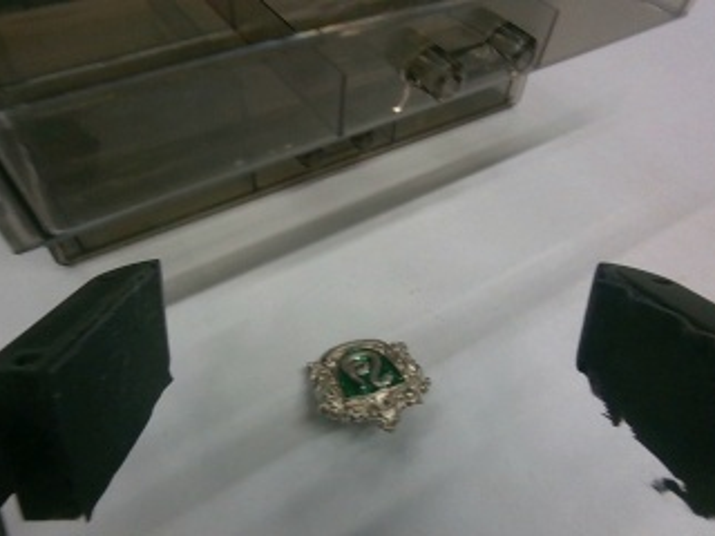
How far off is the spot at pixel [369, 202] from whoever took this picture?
22 centimetres.
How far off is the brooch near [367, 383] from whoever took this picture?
15 centimetres.
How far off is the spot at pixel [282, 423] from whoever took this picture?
15 centimetres.
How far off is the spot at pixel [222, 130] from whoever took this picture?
10 centimetres.
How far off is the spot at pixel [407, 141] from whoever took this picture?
24 centimetres.
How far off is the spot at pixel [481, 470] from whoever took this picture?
14 centimetres.
